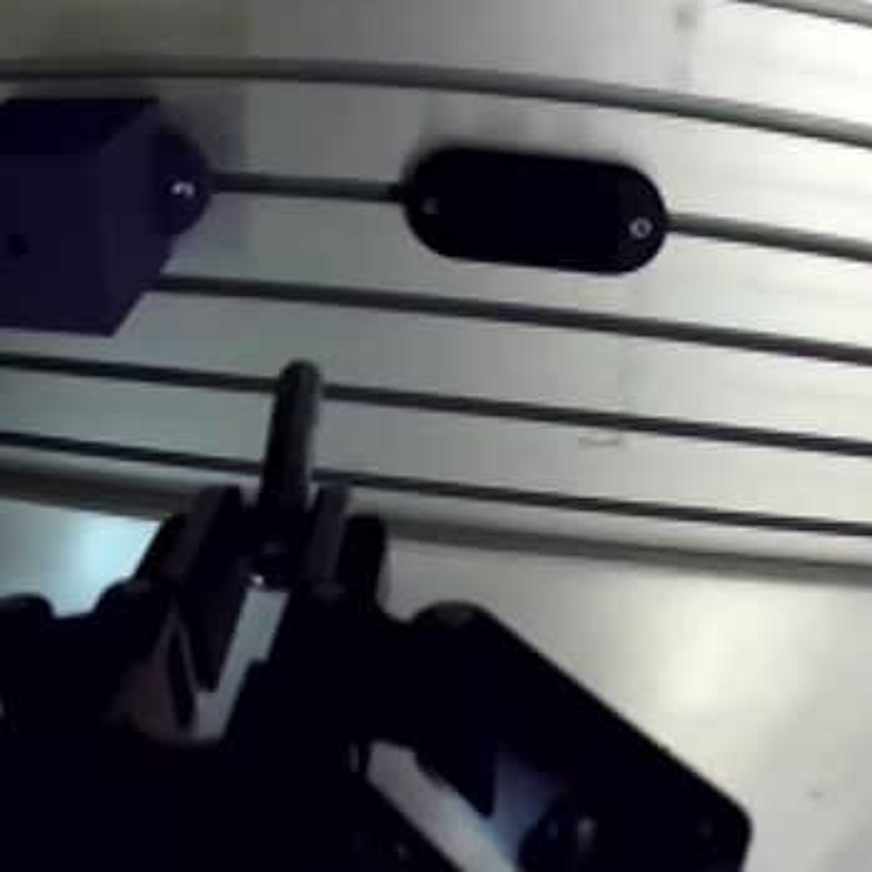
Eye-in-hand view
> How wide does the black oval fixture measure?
approx. 4.3cm
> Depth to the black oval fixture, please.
approx. 36.3cm
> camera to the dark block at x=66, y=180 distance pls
approx. 31.2cm
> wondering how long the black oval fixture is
approx. 10.3cm
